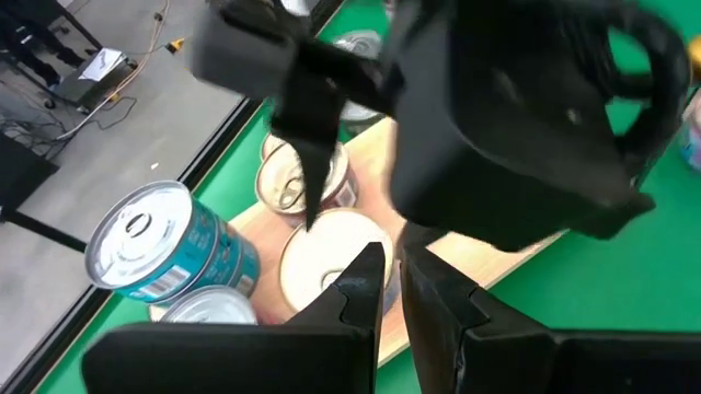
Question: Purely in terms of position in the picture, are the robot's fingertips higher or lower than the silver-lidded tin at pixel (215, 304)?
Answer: higher

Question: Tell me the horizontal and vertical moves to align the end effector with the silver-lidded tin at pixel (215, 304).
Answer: left 10.2 cm, down 8.9 cm

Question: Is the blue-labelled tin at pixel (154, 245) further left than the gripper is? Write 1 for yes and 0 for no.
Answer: 1

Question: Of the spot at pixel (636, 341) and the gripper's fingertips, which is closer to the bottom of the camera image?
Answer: the spot at pixel (636, 341)

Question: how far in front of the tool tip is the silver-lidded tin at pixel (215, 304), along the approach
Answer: 9.8 cm

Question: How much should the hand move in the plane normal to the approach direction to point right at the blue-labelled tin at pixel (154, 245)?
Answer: left 14.3 cm, down 5.4 cm

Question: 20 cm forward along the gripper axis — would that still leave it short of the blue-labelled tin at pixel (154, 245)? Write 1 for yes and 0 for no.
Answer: 0

